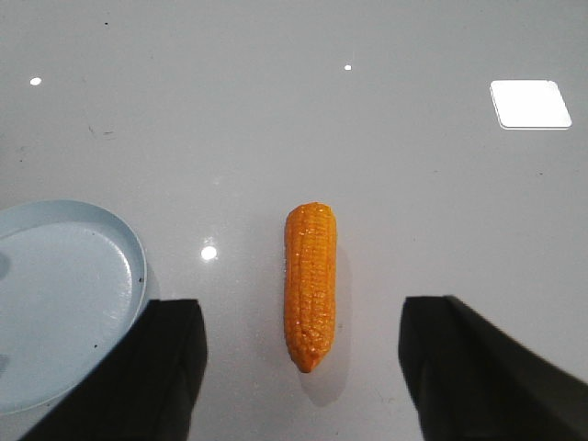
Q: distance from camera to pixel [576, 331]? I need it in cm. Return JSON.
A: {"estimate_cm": 34.9}
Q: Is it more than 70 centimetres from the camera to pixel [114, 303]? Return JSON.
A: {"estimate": false}
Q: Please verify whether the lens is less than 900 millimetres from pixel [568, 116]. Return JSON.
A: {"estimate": true}
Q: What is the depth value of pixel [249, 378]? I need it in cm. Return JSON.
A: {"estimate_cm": 34.0}
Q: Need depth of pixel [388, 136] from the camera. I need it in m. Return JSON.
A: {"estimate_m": 0.479}
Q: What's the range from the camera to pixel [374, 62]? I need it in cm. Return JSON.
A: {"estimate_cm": 55.2}
